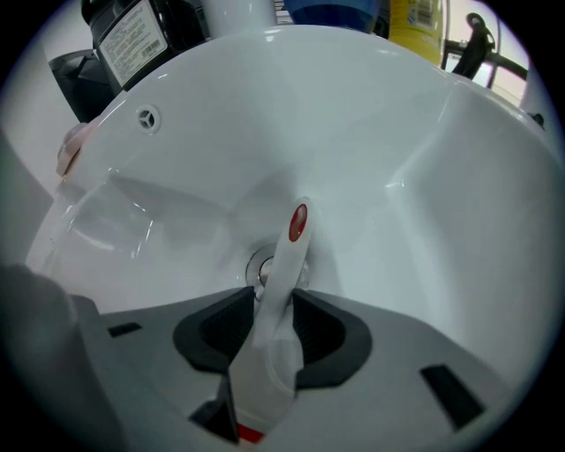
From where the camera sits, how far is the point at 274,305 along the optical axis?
103 mm

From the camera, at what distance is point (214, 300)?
0.256 feet

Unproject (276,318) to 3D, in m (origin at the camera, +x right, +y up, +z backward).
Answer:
(-0.001, -0.080, -0.101)

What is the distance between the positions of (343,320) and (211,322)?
6.8 centimetres

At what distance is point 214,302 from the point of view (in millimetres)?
76

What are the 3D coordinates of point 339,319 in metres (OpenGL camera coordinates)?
(0.032, -0.048, -0.056)

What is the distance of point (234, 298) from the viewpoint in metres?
0.084

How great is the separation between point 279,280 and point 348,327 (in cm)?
6.6

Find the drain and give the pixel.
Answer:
[256, 265]

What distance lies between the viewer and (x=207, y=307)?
6.8 centimetres

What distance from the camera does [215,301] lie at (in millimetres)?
77

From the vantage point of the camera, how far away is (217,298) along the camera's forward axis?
8.1 centimetres

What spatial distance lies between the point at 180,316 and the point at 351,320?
8.9cm

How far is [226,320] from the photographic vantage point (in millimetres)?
68
